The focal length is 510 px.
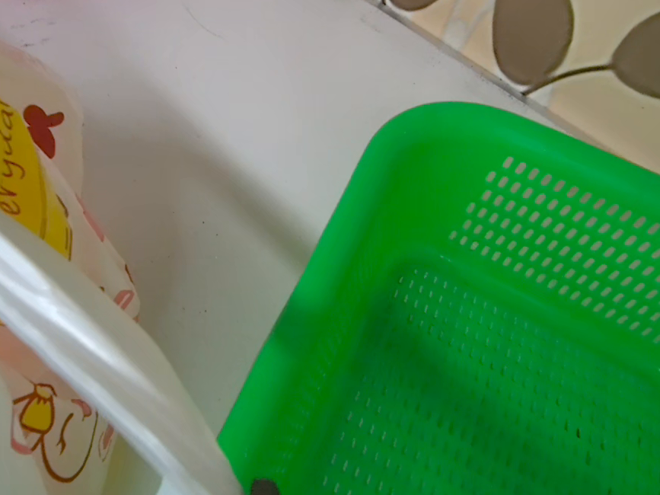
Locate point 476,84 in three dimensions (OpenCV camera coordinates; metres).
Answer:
(0.125, -0.137, 0.484)

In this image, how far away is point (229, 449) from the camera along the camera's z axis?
0.184 meters

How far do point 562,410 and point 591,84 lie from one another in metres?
0.262

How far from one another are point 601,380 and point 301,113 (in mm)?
261

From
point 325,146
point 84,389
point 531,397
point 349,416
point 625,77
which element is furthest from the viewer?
point 625,77

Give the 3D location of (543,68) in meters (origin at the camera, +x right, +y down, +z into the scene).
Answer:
(0.175, -0.144, 0.471)

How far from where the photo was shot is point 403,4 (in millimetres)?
493

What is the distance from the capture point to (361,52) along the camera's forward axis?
1.531ft

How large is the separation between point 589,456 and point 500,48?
314 millimetres

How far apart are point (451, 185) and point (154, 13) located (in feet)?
0.965

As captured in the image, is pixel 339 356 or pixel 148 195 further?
pixel 148 195

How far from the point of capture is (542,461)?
0.313 metres

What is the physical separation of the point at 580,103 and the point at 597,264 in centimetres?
19.3

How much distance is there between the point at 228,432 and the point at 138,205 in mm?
193

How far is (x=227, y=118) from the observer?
387mm

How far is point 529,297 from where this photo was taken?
363 mm

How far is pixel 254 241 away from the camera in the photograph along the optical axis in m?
0.341

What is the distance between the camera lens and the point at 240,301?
318 mm

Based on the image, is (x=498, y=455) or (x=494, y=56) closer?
(x=498, y=455)

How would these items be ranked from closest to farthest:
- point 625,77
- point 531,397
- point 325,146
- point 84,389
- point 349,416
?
point 84,389 < point 349,416 < point 531,397 < point 325,146 < point 625,77

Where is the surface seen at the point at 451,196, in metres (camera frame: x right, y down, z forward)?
(0.071, -0.030, 0.334)

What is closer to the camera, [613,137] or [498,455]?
[498,455]

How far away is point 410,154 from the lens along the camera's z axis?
292 millimetres
